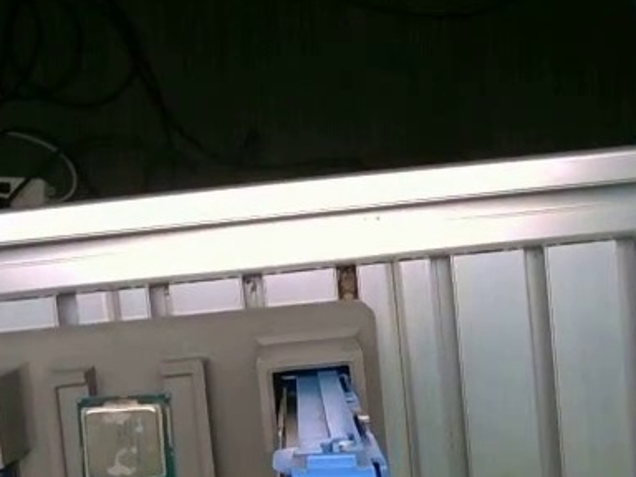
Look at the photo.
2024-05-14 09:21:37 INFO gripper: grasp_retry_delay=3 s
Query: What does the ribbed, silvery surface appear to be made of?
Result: It appears to be made of metal.
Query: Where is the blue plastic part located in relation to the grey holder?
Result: In a slot of the grey holder.
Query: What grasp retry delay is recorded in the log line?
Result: The recorded grasp retry delay is 3 s.
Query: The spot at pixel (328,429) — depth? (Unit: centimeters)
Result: 16.7
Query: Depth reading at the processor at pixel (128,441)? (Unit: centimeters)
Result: 25.6
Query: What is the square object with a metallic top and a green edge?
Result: It is a computer processor.
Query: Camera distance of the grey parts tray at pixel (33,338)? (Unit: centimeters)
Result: 26.8
